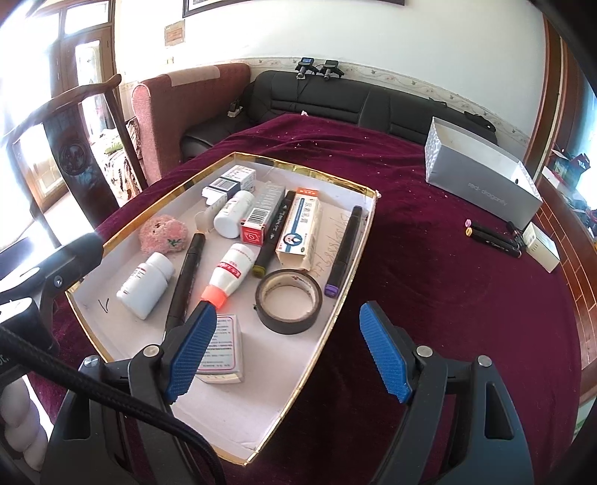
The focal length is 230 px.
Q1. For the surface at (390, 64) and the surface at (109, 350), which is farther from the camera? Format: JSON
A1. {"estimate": "surface at (390, 64)"}

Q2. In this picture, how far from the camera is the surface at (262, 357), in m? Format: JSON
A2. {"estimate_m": 0.164}

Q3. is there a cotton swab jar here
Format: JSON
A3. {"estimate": false}

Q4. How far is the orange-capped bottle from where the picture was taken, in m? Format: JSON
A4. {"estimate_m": 0.191}

